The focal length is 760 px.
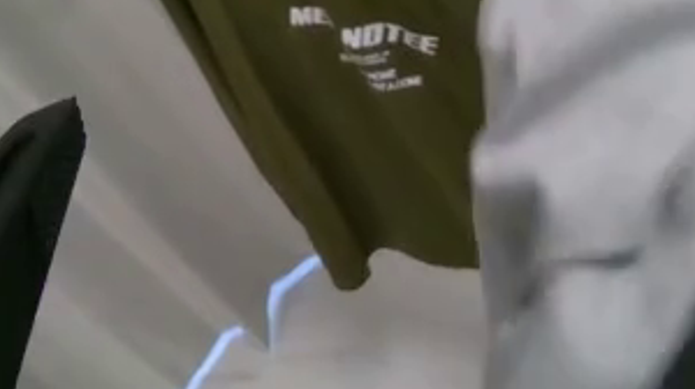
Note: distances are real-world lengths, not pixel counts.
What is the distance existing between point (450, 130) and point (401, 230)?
170 millimetres

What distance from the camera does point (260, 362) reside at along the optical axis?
4.916 feet

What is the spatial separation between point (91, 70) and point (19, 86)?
0.111 m

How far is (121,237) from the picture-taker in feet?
4.230

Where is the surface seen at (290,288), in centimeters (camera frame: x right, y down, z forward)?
(-12.0, 19.4, 158.0)

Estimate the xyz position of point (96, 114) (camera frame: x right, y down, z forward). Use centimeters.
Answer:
(-39.2, -12.4, 114.3)

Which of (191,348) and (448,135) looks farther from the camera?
(191,348)

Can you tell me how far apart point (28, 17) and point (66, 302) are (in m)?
0.503

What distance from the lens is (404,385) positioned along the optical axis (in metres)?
1.336

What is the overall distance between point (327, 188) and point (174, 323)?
30.87 inches

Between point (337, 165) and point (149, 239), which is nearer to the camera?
point (337, 165)

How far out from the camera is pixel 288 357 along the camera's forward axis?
1.475 metres

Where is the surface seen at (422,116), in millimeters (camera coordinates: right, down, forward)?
(65, -69, 663)

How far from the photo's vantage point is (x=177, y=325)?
145.1 cm

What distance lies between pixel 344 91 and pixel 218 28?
0.400ft

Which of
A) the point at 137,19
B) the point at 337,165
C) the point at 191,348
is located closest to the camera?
the point at 337,165

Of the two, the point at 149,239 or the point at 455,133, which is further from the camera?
the point at 149,239

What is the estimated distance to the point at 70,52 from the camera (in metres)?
1.098

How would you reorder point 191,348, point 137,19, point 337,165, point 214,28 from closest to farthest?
point 214,28
point 337,165
point 137,19
point 191,348

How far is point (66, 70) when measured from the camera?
3.619 ft

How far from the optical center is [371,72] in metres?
0.632

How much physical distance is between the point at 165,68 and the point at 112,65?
0.090 meters

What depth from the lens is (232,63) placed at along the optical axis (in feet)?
2.114
